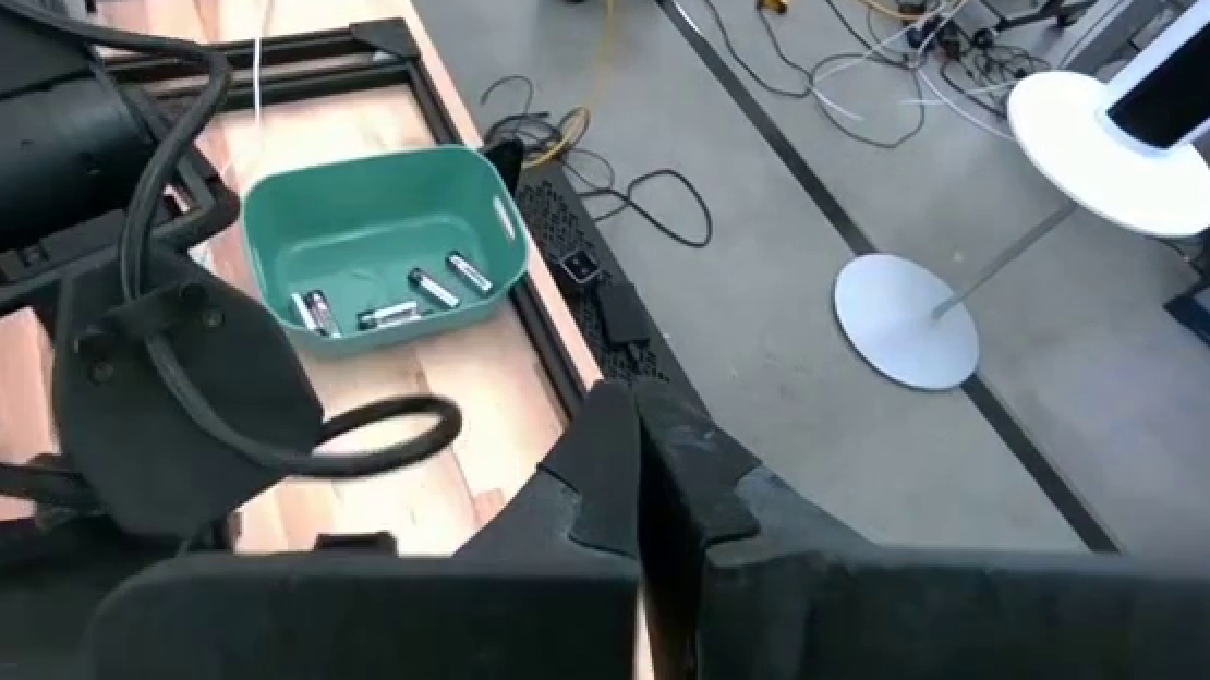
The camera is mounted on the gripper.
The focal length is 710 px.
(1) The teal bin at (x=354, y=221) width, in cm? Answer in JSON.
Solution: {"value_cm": 15.3}
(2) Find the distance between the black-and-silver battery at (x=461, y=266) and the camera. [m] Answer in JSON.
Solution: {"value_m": 0.623}
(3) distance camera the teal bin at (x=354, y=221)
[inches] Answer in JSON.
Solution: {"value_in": 24.0}
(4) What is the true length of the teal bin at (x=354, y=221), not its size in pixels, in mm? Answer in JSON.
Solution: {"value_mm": 220}
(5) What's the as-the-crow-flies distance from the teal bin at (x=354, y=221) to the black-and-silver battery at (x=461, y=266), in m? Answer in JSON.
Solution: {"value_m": 0.100}
